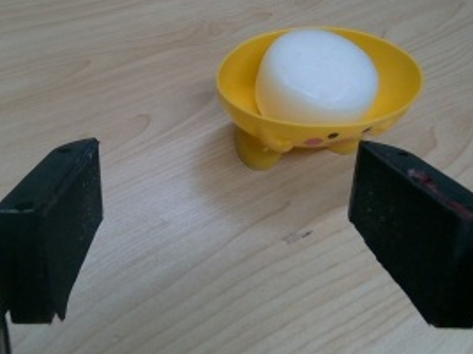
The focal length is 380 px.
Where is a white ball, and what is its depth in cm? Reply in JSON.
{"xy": [316, 78], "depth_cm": 20.2}
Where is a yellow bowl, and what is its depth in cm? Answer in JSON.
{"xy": [267, 138], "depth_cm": 20.6}
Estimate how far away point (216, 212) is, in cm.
22.3
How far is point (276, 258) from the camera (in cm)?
21.2
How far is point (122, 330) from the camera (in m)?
0.183
